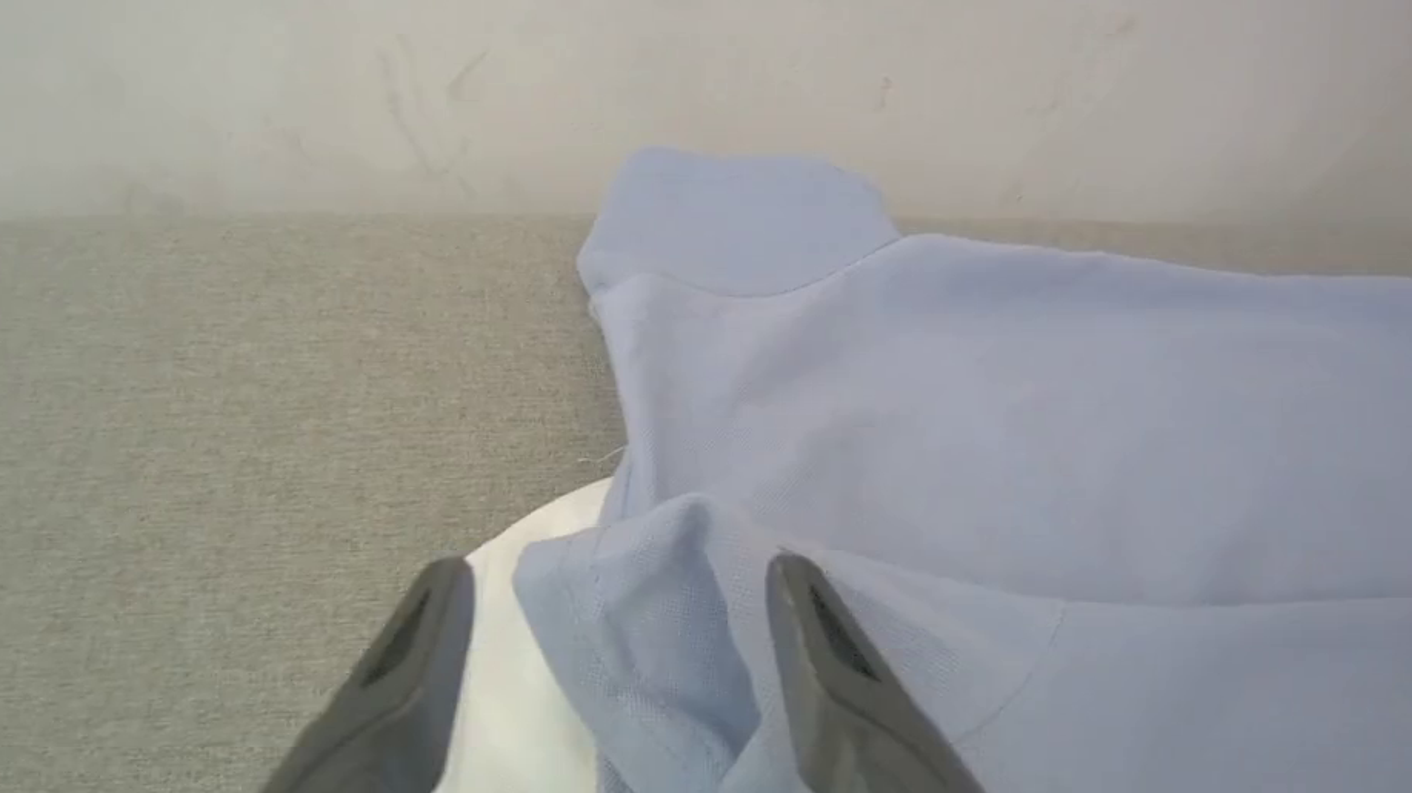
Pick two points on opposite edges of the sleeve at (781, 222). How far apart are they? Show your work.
Physical span ≈ 12.7 cm
Edges: (596, 221), (893, 224)
Apparent span = √((893 - 596)² + (224 - 221)²) = 297 px
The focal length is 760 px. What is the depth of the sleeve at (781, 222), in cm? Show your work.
Distance from the camera = focal length · physical span / apparent span = 760 · 12.7 / 297 = 32.5 cm
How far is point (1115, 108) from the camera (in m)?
0.448
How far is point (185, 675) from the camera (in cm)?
19.9
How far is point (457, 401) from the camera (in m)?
0.264
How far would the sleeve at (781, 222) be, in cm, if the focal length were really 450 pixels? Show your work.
Distance from the camera = focal length · physical span / apparent span = 450 · 12.7 / 297 = 19.2 cm
